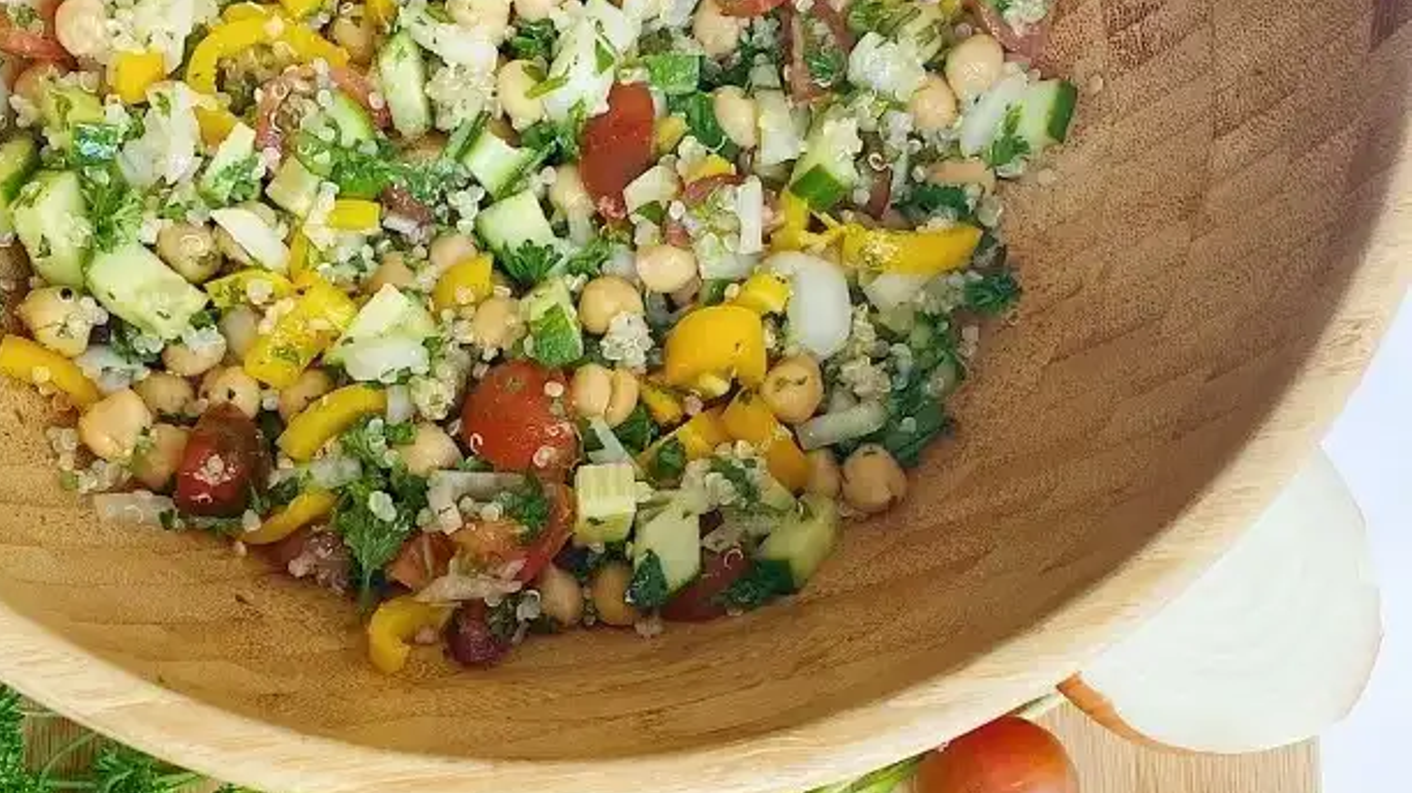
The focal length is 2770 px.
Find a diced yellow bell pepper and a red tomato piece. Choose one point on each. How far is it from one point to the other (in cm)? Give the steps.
Diced yellow bell pepper: pixel (910, 250), depth ≈ 49.3 cm
Red tomato piece: pixel (619, 146), depth ≈ 49.9 cm
Gap in the image plane ≈ 5.5 cm
Depth gap = 49.9 - 49.3 = 0.6 cm
Total distance = √(gap in the image plane² + depth gap²) = √(5.5² + 0.6²) = 5.5 cm
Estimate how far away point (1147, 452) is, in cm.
44.5
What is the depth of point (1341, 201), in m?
0.441
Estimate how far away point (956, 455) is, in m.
0.484
